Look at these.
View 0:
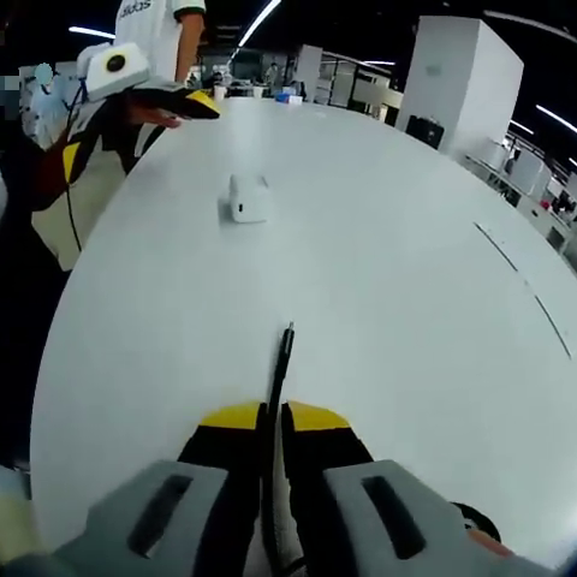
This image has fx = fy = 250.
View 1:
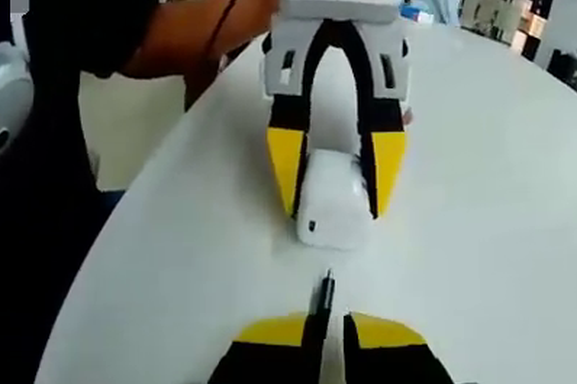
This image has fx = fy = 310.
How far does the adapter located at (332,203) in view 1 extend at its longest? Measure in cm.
~5.6 centimetres

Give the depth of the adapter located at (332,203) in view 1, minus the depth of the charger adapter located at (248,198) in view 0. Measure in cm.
-5.6 centimetres

